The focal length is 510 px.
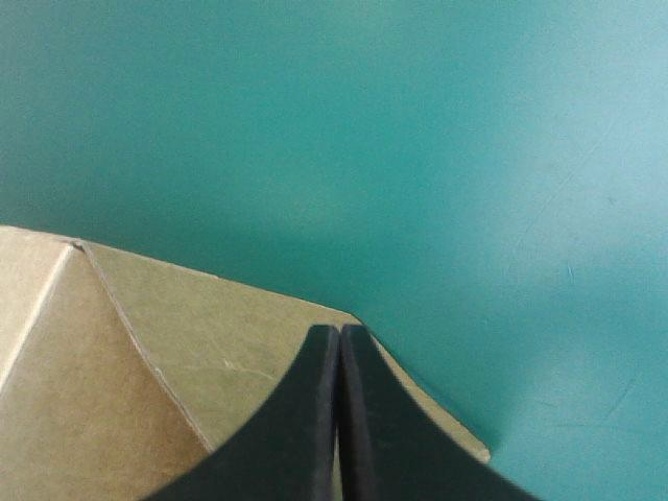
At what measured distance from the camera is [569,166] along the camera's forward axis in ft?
0.817

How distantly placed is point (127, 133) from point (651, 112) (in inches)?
14.01

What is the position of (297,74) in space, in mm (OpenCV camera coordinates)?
(-22, -98, 332)

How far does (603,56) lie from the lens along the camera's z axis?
0.245 metres

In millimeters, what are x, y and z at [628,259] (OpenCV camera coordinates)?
(133, 15, 235)

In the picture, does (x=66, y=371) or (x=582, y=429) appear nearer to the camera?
(x=66, y=371)

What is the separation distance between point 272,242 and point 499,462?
179 millimetres

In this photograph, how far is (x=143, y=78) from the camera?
406mm

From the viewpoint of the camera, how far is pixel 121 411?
167 mm

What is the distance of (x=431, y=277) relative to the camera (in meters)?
0.280

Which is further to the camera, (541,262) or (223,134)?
(223,134)

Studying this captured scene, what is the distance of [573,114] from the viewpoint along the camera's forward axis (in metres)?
0.250

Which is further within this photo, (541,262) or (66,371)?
(541,262)

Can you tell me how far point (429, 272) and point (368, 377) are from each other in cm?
19.3

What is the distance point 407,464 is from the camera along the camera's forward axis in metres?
0.067

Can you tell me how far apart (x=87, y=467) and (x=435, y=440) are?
0.132 m

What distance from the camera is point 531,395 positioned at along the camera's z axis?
252 millimetres

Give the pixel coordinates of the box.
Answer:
(210,346)
